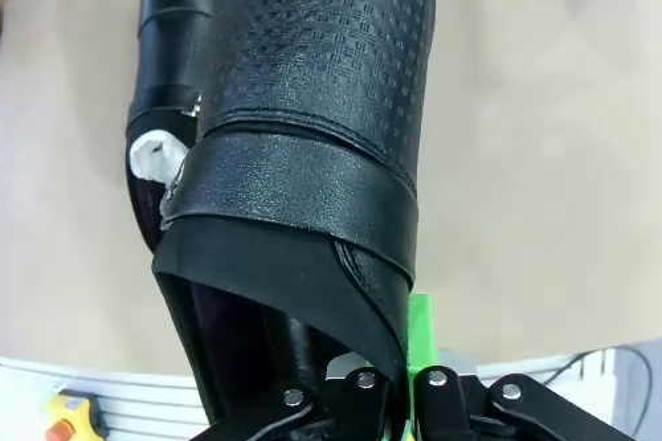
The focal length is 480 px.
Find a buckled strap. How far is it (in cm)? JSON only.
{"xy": [338, 194], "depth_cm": 10.7}
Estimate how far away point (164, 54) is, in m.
0.33
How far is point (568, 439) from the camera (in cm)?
7.9
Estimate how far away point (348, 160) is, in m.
0.11
